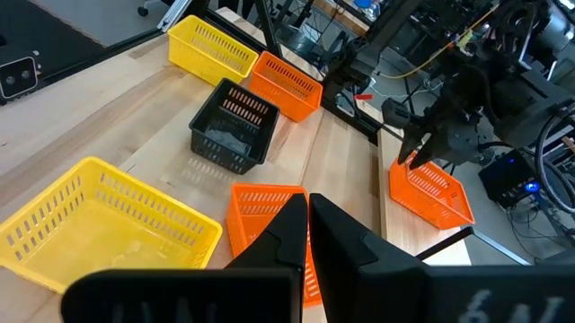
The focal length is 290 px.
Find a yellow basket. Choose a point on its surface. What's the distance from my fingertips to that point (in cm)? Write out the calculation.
Where the fingertips would meet: pixel (311, 212), depth ~ 10.9 cm
Yellow basket: pixel (232, 58), depth ~ 60.5 cm
Forward = object depth - fingertip depth = 60.5 - 10.9 = 49.6 cm
Right of the fingertips ~ -11.4 cm
Down from the fingertips ~ -23.2 cm
Straight-line distance = sqrt(forward**2 + right**2 + down**2) = sqrt(49.6**2 + (-11.4)**2 + (-23.2)**2) = 55.9 cm
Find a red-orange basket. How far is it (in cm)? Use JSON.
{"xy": [418, 189], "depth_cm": 49.1}
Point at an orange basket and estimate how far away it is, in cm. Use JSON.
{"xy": [258, 201], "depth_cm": 39.7}
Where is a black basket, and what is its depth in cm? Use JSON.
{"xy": [232, 125], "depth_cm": 50.9}
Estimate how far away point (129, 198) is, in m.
0.305
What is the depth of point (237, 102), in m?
0.515
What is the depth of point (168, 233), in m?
0.327
